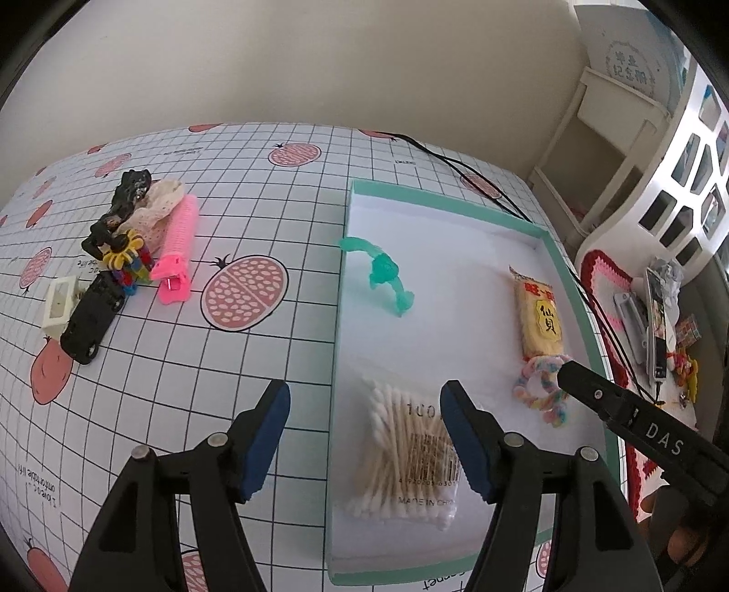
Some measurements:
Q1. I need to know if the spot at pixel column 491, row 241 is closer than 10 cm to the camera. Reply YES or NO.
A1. NO

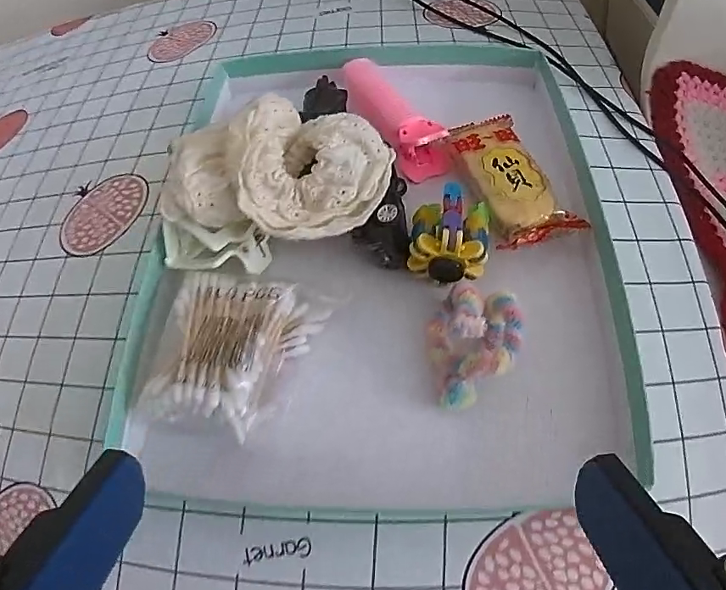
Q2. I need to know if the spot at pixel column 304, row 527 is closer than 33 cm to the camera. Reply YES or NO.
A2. YES

